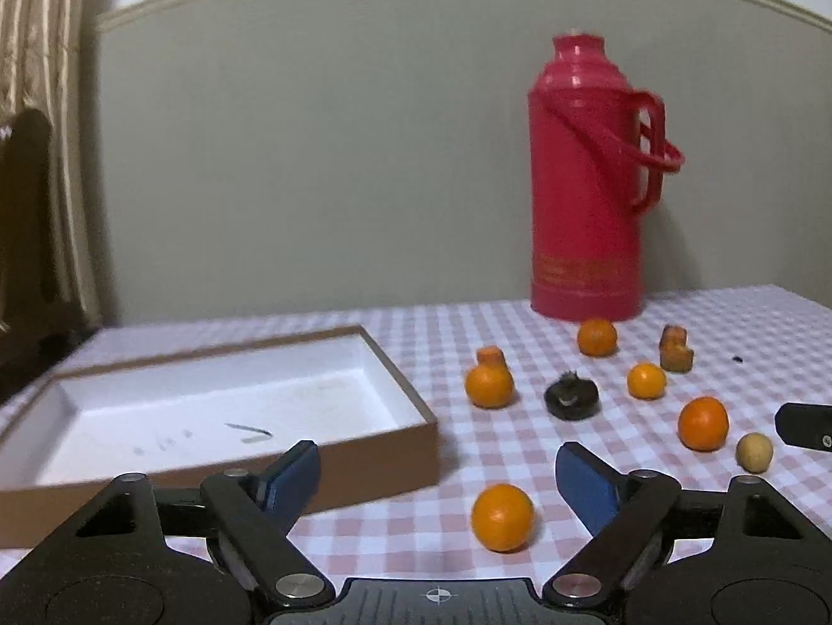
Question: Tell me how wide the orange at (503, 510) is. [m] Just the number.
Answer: 0.032

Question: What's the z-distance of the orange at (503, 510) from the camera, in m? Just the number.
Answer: 0.221

